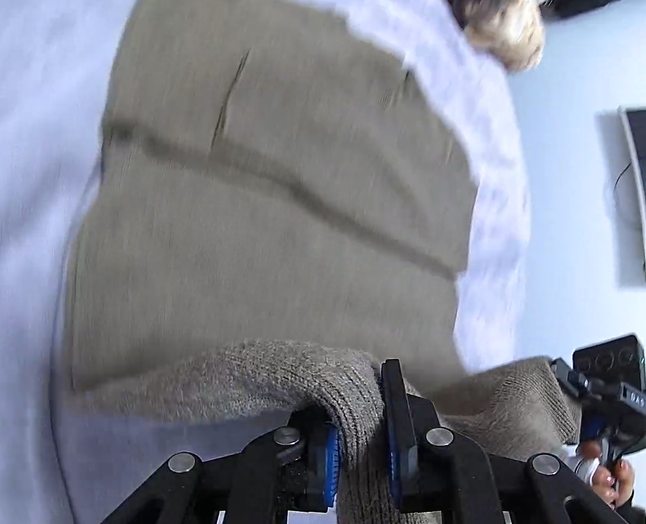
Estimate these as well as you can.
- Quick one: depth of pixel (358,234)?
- 31.7 cm.
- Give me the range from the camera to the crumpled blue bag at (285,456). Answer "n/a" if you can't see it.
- n/a
